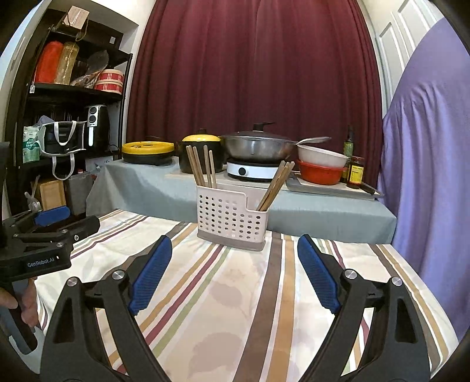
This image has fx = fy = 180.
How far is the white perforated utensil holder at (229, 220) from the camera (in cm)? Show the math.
Physical span ≈ 16.0 cm
Edge pixels: (227, 245), (234, 185)
Span in the image = sqrt((234 - 227)^2 + (245 - 185)^2) = 60 px
Distance from the camera = focal length * physical span / span in the image = 180 * 16.0 / 60 = 48.0 cm
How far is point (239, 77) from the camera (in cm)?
100.7
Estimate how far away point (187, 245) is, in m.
0.439
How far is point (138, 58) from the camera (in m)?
1.003
